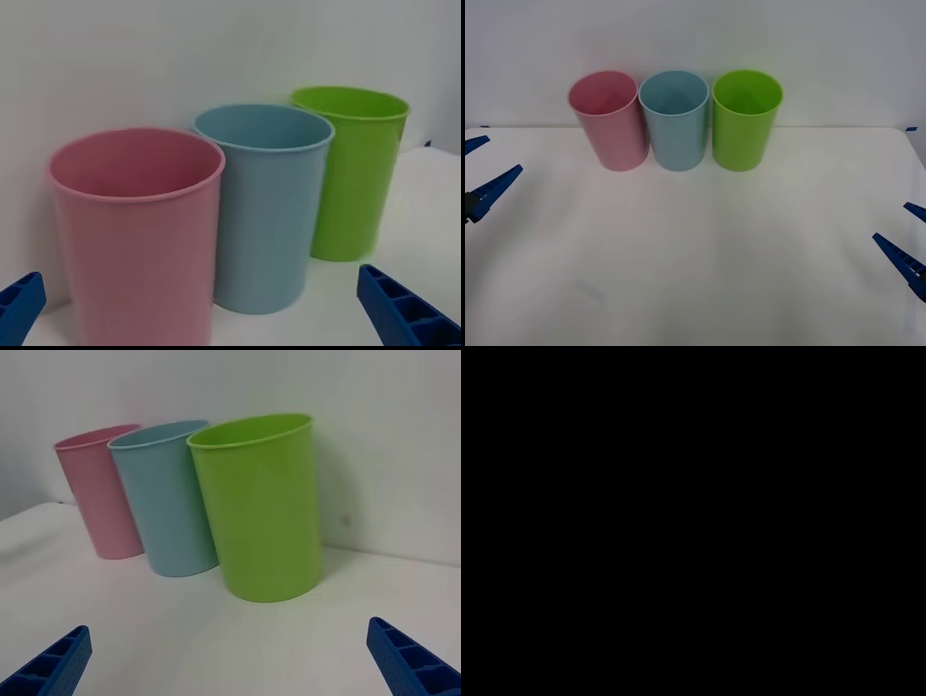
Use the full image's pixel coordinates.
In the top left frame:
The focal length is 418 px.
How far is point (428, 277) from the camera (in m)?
0.575
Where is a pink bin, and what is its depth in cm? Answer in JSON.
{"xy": [137, 256], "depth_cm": 34.8}
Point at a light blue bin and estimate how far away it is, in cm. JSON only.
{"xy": [264, 209], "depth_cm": 44.7}
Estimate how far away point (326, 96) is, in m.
0.657
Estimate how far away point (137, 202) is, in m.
0.321
